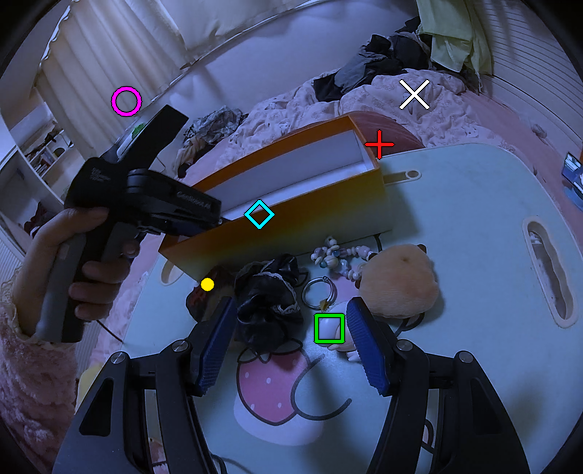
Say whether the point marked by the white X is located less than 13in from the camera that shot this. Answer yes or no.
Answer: No
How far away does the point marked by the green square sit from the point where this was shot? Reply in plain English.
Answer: Along the camera's viewing axis, the point marked by the green square is 5.1in out.
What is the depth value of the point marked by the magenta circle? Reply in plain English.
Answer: The camera depth at the point marked by the magenta circle is 41.5in.
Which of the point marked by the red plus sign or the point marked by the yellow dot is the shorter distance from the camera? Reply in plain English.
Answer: Of the point marked by the red plus sign and the point marked by the yellow dot, the shallower in depth is the point marked by the yellow dot.
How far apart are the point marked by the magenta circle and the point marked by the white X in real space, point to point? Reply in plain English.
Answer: The distance from the point marked by the magenta circle to the point marked by the white X is 69.6in.
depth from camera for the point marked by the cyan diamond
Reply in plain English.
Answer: The point marked by the cyan diamond has a depth from the camera of 6.7in.
